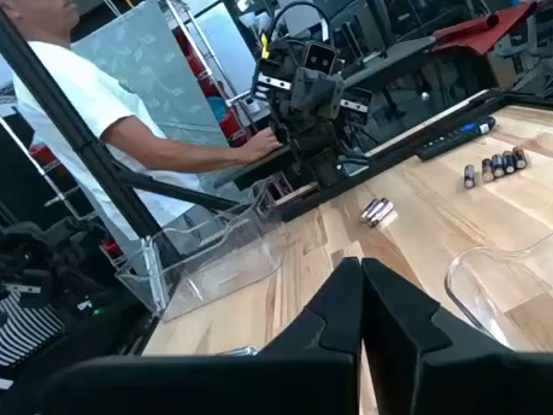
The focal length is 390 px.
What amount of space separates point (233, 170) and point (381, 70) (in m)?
0.546

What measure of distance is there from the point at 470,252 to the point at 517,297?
8.6cm

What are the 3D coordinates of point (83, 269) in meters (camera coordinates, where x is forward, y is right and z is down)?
(0.932, -0.424, 0.138)

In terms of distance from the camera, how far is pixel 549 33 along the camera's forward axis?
2.837 m

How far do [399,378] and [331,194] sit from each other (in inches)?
27.51

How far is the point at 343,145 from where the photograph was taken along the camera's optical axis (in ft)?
2.545

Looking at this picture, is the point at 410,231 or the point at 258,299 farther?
the point at 258,299

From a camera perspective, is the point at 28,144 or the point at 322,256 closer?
the point at 322,256

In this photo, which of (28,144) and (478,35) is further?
(28,144)

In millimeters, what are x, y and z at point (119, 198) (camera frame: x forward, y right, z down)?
(760, -283, -17)

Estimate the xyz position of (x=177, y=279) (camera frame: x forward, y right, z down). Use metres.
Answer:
(0.793, -0.189, 0.139)

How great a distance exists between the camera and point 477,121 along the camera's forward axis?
2.270 ft

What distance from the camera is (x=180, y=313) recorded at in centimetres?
66.6

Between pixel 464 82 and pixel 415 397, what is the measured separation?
2814 mm

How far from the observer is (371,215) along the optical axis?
22.32 inches

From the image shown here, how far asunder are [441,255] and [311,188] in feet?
1.388

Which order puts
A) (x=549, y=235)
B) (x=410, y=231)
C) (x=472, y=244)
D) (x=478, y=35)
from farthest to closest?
1. (x=478, y=35)
2. (x=410, y=231)
3. (x=472, y=244)
4. (x=549, y=235)

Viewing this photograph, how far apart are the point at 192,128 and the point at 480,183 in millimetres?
2005

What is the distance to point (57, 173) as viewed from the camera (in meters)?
2.445

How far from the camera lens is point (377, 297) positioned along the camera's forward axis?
0.080 metres

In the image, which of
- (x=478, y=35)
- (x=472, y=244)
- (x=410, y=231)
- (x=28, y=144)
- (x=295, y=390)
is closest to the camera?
(x=295, y=390)

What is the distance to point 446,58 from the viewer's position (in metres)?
2.348

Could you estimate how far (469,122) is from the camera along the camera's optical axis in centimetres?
70.4
